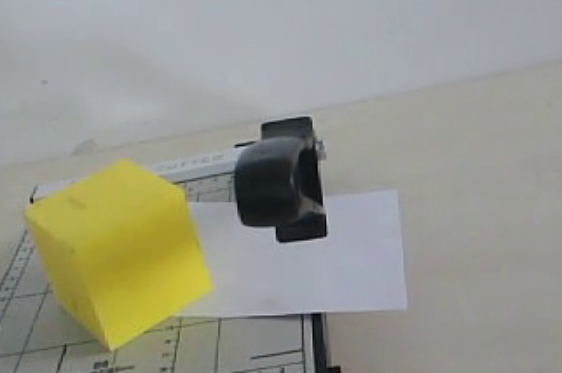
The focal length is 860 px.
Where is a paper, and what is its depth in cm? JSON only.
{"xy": [348, 271], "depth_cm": 41.8}
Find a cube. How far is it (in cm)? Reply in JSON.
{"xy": [114, 236], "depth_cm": 38.9}
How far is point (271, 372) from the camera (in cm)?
37.1
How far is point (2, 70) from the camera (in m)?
0.682
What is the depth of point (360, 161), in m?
0.596
